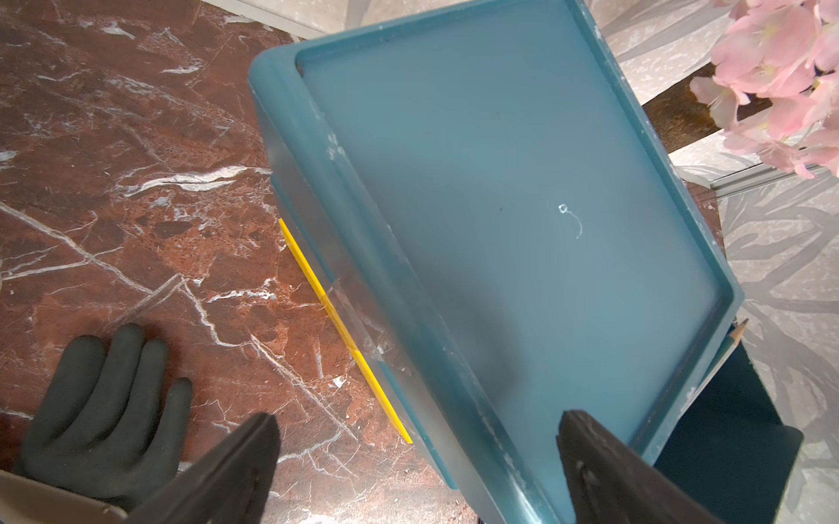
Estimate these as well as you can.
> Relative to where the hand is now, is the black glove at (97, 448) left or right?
Relative to the end effector, the black glove at (97, 448) falls on the left.
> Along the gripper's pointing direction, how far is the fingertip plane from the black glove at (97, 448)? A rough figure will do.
Only counting the approach direction, the black glove at (97, 448) is forward of the fingertip plane by 7 centimetres.
